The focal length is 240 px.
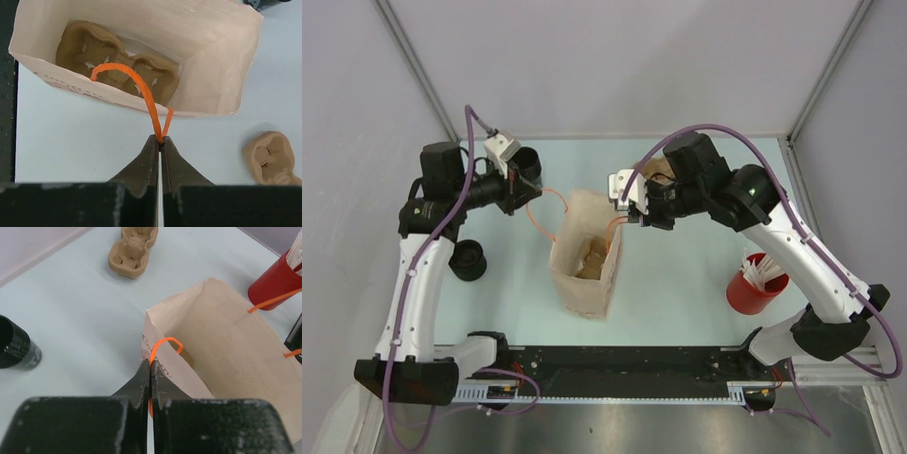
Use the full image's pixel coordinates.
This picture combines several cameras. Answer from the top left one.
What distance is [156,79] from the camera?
1.459 ft

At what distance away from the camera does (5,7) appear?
42.3 centimetres

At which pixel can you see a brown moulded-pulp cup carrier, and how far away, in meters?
(95, 47), 0.408 meters

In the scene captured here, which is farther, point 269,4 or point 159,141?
point 269,4

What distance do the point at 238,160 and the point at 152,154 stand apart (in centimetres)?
48.9

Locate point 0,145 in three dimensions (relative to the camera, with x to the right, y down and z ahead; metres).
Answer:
(-0.259, 0.054, 0.423)

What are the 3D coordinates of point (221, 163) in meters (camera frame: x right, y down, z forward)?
(0.158, 0.112, 0.533)

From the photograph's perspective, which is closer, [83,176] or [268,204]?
[268,204]

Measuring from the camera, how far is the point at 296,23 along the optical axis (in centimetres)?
59.0

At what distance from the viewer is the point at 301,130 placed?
59.5cm

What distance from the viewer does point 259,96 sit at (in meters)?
0.561

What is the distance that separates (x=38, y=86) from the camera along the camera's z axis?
0.440 m

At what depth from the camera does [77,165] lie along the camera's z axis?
45.7cm

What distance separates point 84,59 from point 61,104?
0.098 m

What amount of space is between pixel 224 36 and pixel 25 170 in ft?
1.299

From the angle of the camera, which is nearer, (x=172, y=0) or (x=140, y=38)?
(x=172, y=0)

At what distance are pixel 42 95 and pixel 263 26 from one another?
1.689ft

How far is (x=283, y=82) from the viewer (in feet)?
1.901
